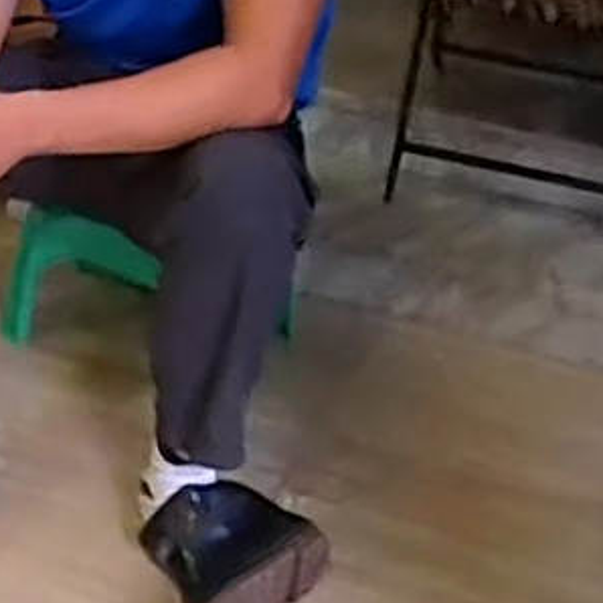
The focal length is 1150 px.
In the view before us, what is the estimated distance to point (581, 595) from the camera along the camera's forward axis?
1.297m

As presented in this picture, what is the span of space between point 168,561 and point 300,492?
0.169 m

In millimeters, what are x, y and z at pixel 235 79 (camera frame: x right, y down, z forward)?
(-63, -211, 1077)

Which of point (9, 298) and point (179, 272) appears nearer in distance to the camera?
point (179, 272)

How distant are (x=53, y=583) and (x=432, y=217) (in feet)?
2.655

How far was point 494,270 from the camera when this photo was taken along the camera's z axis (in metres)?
1.679

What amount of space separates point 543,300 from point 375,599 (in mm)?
542

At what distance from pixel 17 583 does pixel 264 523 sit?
263 millimetres

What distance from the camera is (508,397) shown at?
61.33 inches

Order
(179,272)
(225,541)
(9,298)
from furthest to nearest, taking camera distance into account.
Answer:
1. (9,298)
2. (225,541)
3. (179,272)

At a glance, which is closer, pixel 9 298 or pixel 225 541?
pixel 225 541

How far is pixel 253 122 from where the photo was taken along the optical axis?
109.0 cm

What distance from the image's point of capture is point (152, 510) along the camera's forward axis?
1.246 meters

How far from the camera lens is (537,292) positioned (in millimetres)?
1629

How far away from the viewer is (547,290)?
63.95 inches

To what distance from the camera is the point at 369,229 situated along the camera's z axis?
1.800 metres

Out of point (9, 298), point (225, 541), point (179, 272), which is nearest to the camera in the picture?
point (179, 272)

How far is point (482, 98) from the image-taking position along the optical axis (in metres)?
1.912

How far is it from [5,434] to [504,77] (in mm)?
1019

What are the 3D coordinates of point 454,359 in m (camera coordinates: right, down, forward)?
(0.208, 0.075, 1.593)

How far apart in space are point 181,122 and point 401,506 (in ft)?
1.755

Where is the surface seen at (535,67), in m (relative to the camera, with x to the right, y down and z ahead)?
(0.400, -0.399, 1.931)
